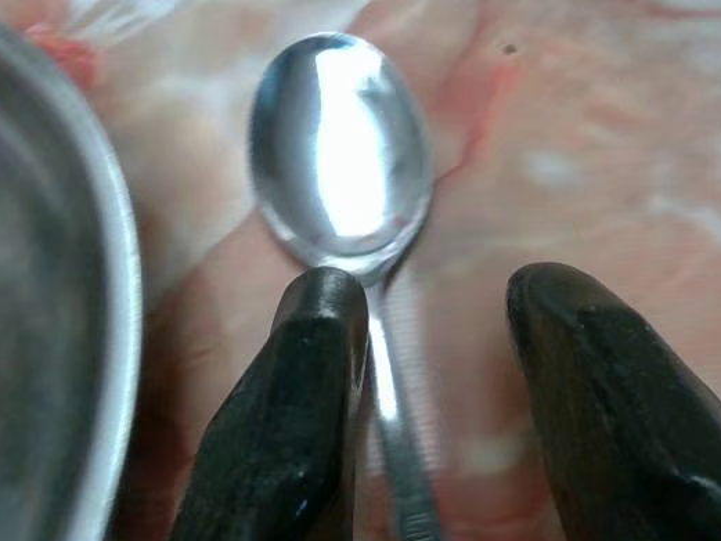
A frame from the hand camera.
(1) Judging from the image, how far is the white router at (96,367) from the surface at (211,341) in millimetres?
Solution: No white router in view
(2) Range to the surface at (547,224) in millimetres?
Solution: 128 millimetres
(3) What's the depth of the shiny steel spoon in this frame in millimetres?
Solution: 125 millimetres
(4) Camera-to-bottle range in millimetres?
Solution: No bottle in this image
